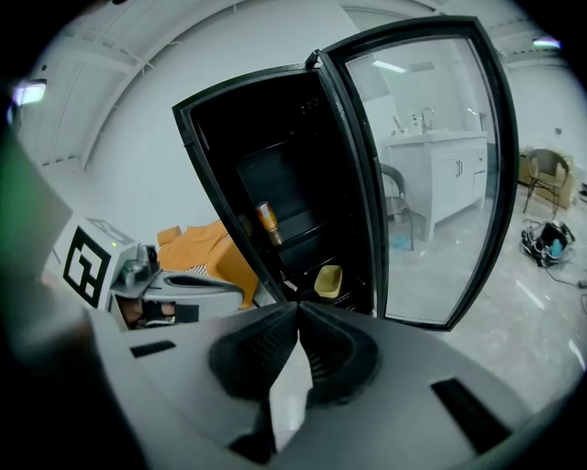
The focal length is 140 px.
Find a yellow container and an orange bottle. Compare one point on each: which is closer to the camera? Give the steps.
Yellow container: pixel (328, 280), depth ~ 64.1 cm
Orange bottle: pixel (267, 222), depth ~ 54.1 cm
Compare the depths: 54.1 < 64.1
Closer to the camera: orange bottle
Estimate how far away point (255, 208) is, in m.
0.524
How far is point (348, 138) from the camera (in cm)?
27.8
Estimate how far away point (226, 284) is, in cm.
15.1
